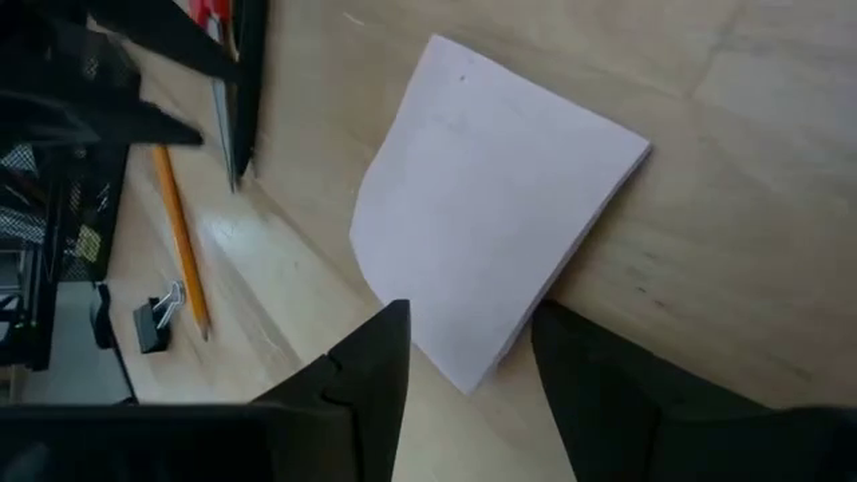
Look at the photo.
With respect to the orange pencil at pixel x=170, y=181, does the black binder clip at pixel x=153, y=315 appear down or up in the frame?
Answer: Down.
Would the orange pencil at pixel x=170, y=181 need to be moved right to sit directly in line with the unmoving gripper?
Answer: Yes.
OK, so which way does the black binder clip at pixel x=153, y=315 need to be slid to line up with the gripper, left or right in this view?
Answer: Right.
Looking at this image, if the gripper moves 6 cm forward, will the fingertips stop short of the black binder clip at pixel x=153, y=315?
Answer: Yes.
